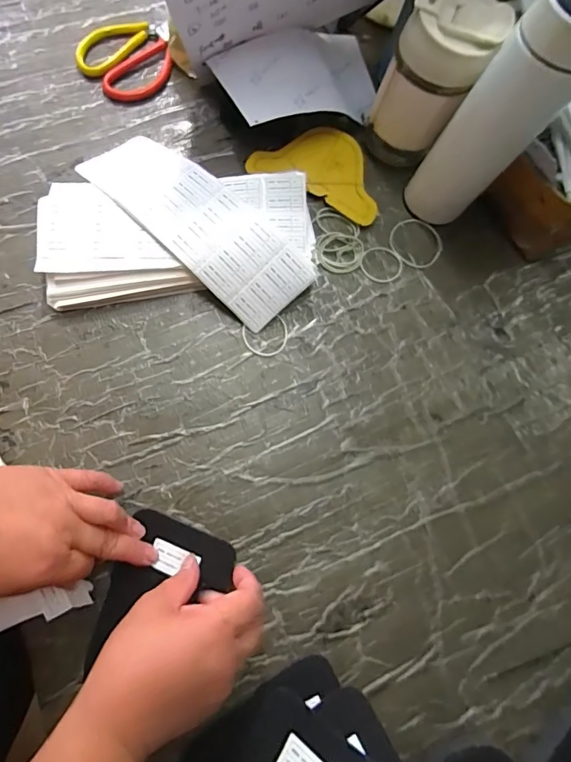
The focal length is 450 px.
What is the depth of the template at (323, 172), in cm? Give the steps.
Opposite edges: (249, 155), (377, 216)
Actual size ≈ 15.2 cm
Size in pixels = sqrt((377 - 249)^2 + (216 - 155)^2) = 142 px
Distance from the camera = focal length * actual size / size in pixels = 450 * 15.2 / 142 = 48.2 cm
